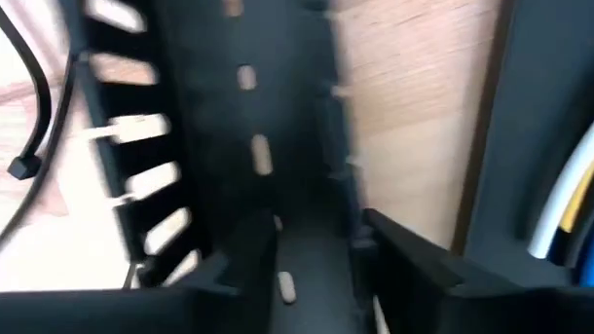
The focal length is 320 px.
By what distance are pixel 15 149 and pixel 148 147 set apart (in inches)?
2.62

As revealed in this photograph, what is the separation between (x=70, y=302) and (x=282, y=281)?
0.074 meters

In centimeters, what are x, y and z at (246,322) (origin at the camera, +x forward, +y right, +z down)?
(6.0, -1.0, 3.0)

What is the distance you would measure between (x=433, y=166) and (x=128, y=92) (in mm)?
90

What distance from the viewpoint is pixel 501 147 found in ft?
0.319

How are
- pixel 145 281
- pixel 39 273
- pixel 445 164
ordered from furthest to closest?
pixel 39 273, pixel 445 164, pixel 145 281

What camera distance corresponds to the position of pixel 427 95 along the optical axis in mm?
95

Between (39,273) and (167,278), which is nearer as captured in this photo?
(167,278)

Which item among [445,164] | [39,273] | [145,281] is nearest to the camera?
[145,281]

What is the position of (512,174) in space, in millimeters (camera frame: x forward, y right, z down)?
(99, 68, 2)

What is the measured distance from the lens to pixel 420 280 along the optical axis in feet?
0.216

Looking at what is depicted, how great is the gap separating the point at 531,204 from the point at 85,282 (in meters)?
0.162

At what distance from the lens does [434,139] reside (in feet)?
0.322

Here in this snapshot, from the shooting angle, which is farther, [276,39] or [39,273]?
[39,273]

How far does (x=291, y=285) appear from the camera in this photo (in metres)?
0.102

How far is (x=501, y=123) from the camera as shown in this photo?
0.314 feet

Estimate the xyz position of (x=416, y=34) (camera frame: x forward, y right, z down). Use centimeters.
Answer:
(9.2, 3.5, -3.9)

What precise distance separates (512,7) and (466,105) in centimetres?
2.9

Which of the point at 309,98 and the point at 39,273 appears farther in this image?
the point at 39,273

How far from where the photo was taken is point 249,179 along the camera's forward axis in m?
0.098

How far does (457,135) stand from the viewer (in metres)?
0.097

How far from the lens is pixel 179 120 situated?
3.75 inches

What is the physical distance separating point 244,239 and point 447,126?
0.069 metres
